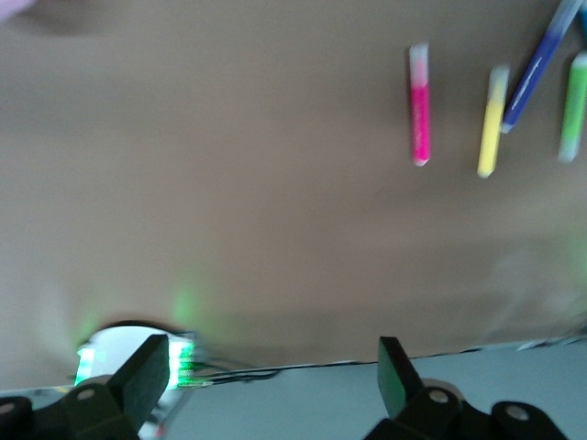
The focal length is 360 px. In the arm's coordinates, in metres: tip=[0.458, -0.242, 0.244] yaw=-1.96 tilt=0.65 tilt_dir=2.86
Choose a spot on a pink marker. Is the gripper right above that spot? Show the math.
Pink marker: at (418, 52)
Where the gripper would land: (262, 119)
Gap right in the picture ≈ 0.142 m
Gap up in the picture ≈ 0.058 m
Picture right, in the arm's axes = (cos(yaw), sin(yaw)) = (cos(-1.96), sin(-1.96)) = (-0.379, -0.925)
Picture up, in the arm's axes = (-sin(yaw), cos(yaw)) = (0.925, -0.379)
Move = gap right · picture right + gap up · picture up = 0.142 · (-0.379, -0.925) + 0.058 · (0.925, -0.379) = (0.000, -0.153) m
Goal = tip + move = (0.458, -0.242) + (0.000, -0.153) = (0.458, -0.395) m
Length of the move = √(0.000² + (-0.153)²) = 0.153 m
Lined up (within 0.02 m)? 0.153 ≥ 0.02, so no
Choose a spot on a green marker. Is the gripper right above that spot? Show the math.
Green marker: at (571, 139)
Where the gripper would land: (262, 119)
Gap right in the picture ≈ 0.340 m
Gap up in the picture ≈ -0.042 m
Picture right, in the arm's axes = (cos(yaw), sin(yaw)) = (cos(-1.96), sin(-1.96)) = (-0.379, -0.925)
Picture up, in the arm's axes = (-sin(yaw), cos(yaw)) = (0.925, -0.379)
Move = gap right · picture right + gap up · picture up = 0.340 · (-0.379, -0.925) + (-0.042) · (0.925, -0.379) = (-0.168, -0.299) m
Goal = tip + move = (0.458, -0.242) + (-0.168, -0.299) = (0.290, -0.541) m
Length of the move = √((-0.168)² + (-0.299)²) = 0.343 m
Lined up (within 0.02 m)? 0.343 ≥ 0.02, so no
